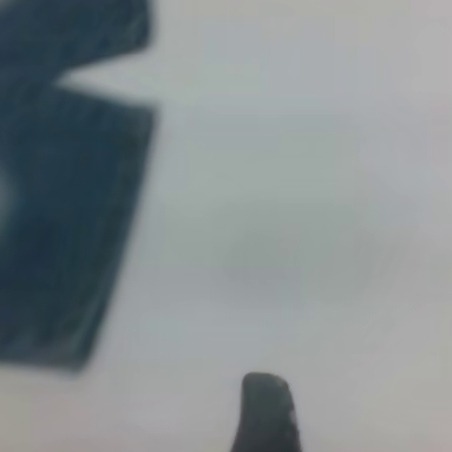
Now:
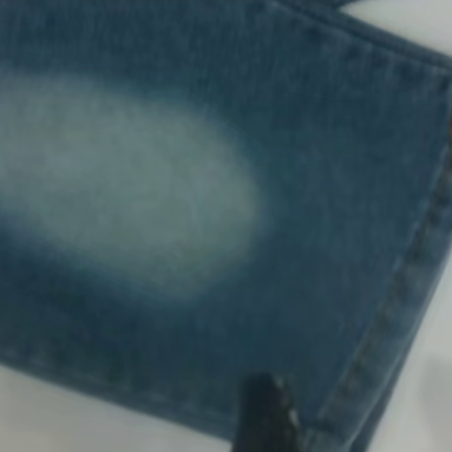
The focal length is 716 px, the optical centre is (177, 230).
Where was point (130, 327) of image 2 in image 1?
out of view
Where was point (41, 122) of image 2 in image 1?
out of view
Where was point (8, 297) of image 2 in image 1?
out of view
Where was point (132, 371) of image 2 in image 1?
out of view
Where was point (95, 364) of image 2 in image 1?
out of view
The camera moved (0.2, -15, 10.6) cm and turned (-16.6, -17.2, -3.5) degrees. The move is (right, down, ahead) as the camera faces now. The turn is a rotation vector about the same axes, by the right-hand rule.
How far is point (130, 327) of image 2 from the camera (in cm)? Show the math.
Match in image 1: out of view, so can't triangulate
Estimated depth ~ 35.7 cm
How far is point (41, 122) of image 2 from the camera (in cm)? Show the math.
Match in image 1: out of view, so can't triangulate
Estimated depth ~ 39.1 cm
